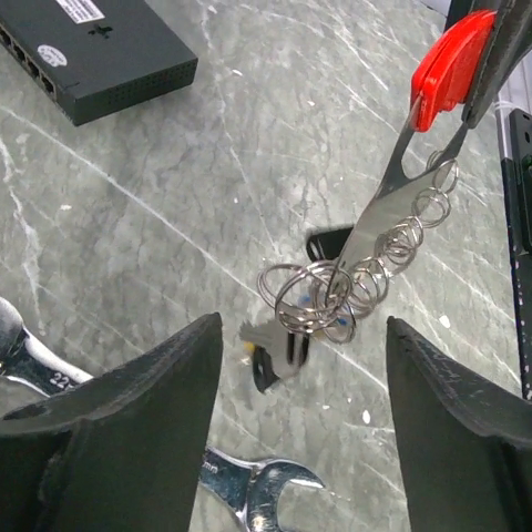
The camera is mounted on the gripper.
- If the red handle at (442, 77) rolls and bumps the wrench at (4, 354), does the wrench at (4, 354) get pushed right or left as the camera sees it?
A. left
B. right
- A. left
- Which side, right or left, should the arm veer to deliberately nudge the wrench at (4, 354)?
A. right
B. left
- B. left
- Suppose one were moved onto the camera's line of sight to the other, both keeping their distances. Which of the red handle at (442, 77) or the wrench at (4, 354) would do the blocking?
A. the red handle
B. the wrench
- A. the red handle
- A list sorted from nearest to farthest from the camera puts the red handle at (442, 77) before the wrench at (4, 354). Is that order correct or wrong?
A. correct
B. wrong
- A. correct
- Which half of the photo should I crop off to keep the red handle at (442, 77), right or left?
A. left
B. right
- A. left
